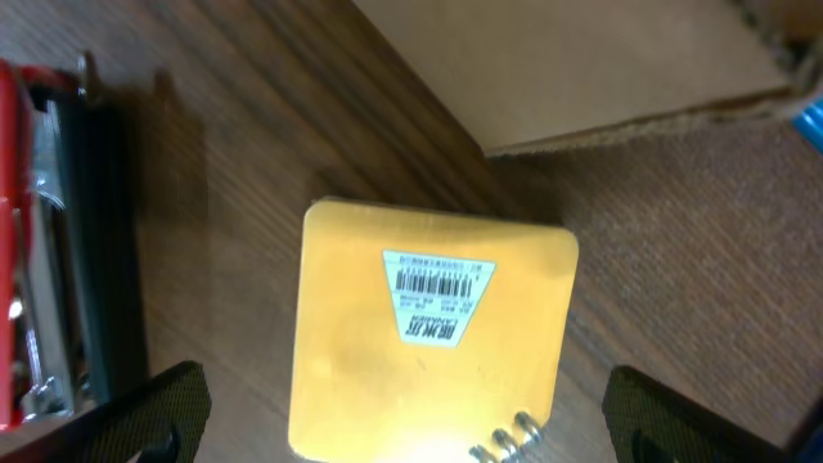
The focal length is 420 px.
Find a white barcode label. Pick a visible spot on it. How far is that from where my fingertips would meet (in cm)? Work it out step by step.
Where the fingertips would meet: pixel (406, 383), depth ≈ 9.5 cm
White barcode label: pixel (435, 293), depth ≈ 11.9 cm
Forward = object depth - fingertip depth = 11.9 - 9.5 = 2.4 cm
Right of the fingertips ≈ 0.8 cm
Down from the fingertips ≈ -1.7 cm
Total distance = √(forward² + right² + down²) = √(2.4² + 0.8² + (-1.7)²) = 3.0 cm
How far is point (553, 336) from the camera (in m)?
0.12
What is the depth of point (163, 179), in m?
0.13
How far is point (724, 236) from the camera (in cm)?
13.5
